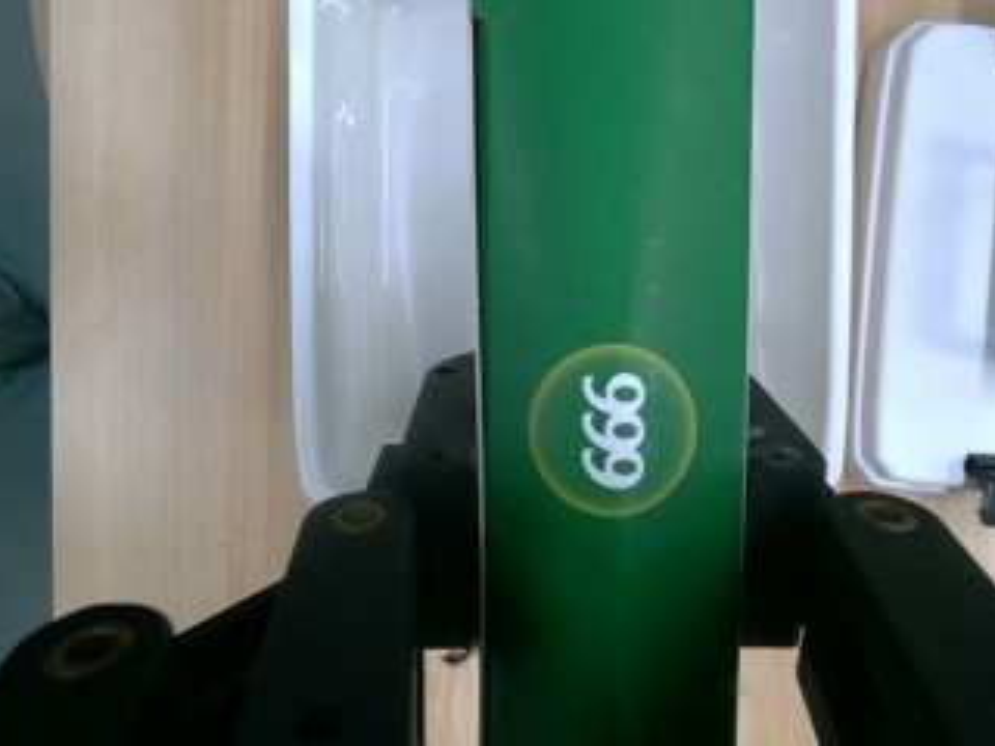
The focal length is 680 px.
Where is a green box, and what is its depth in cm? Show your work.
Pixel: (614, 104)
Endpoints: (483, 373), (744, 373)
Size in pixels = 744 - 483 = 261 px
Real size ≈ 2.7 cm
Depth = focal length · real size / size in pixels = 680 · 2.7 / 261 = 7.0 cm
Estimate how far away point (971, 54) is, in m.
0.33
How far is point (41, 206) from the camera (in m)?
0.41
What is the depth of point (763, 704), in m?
0.36
